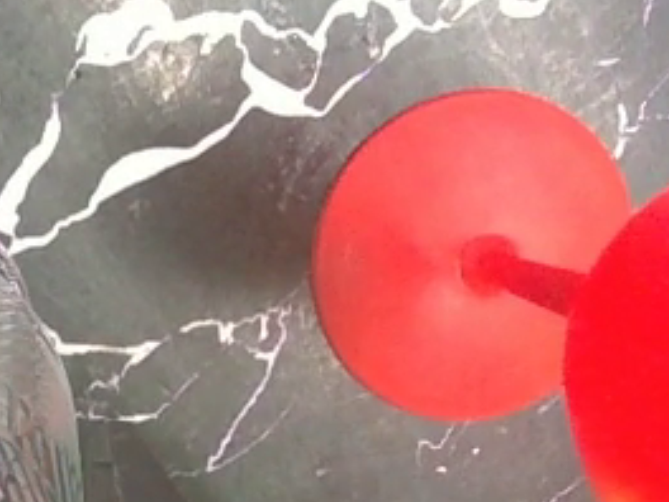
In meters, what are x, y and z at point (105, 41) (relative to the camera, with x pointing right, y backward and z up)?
(-0.047, -0.224, 0.043)

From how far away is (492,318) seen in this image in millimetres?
263

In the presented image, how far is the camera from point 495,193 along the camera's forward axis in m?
0.257

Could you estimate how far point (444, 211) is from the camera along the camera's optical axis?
0.254 m

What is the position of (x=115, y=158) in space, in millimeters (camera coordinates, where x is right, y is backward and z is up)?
(-46, -229, 20)

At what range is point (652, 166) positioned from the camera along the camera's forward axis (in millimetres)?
273

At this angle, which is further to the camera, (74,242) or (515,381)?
(515,381)

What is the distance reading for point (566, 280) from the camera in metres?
0.223

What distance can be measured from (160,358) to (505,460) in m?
0.088

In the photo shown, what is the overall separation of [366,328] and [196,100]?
0.064 m

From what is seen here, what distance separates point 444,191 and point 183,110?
6.1 centimetres

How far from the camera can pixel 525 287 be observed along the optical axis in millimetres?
236

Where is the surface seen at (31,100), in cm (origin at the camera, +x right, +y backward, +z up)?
(-6.2, -22.1, 3.1)

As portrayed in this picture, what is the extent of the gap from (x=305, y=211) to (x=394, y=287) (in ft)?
0.087

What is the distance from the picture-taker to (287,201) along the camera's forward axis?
9.62 inches

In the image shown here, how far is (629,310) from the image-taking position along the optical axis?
152mm

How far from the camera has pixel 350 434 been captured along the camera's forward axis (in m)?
0.260

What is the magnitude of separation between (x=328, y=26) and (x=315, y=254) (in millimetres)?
49

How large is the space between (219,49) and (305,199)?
3.8cm
